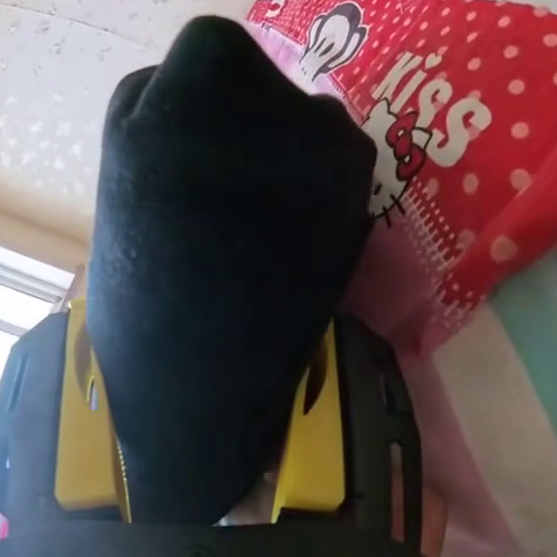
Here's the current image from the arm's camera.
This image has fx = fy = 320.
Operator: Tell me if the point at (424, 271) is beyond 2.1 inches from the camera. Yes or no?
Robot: Yes
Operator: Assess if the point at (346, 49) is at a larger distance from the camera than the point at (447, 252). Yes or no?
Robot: Yes
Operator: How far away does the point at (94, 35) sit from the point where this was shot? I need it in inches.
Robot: 45.3
